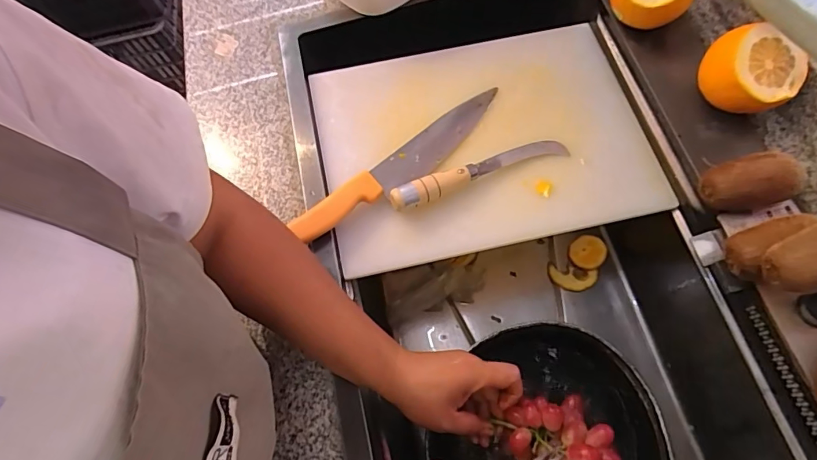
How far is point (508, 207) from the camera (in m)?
0.50
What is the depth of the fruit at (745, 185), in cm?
41.4
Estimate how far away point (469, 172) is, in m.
0.47
